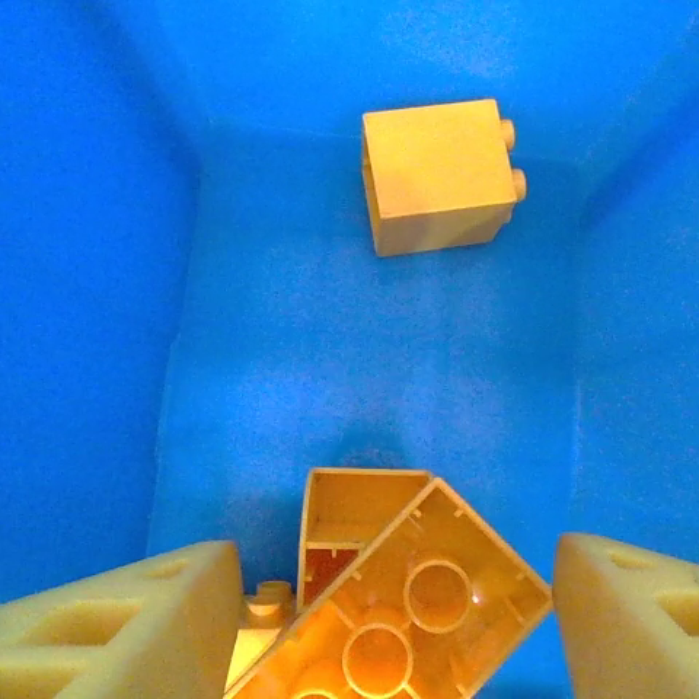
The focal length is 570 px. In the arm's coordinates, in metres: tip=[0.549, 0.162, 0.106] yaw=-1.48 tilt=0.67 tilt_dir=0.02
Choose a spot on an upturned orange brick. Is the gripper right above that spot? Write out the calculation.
Upturned orange brick: at (420, 605)
Going straight down, the gripper lands at: (394, 554)
Offset right in the picture ≈ 0.005 m
Offset up in the picture ≈ -0.010 m
Picture right, in the arm's axes = (cos(yaw), sin(yaw)) = (cos(-1.48), sin(-1.48)) = (0.091, -0.996)
Picture up, in the arm's axes = (-sin(yaw), cos(yaw)) = (0.996, 0.091)
Move = offset right × picture right + offset up × picture up = 0.005 × (0.091, -0.996) + (-0.010) × (0.996, 0.091) = (-0.010, -0.006) m
Target = tip + move = (0.549, 0.162) + (-0.010, -0.006) = (0.539, 0.156) m
Length of the move = √((-0.010)² + (-0.006)²) = 0.012 m
Lined up (within 0.02 m)? 0.012 < 0.02, so yes
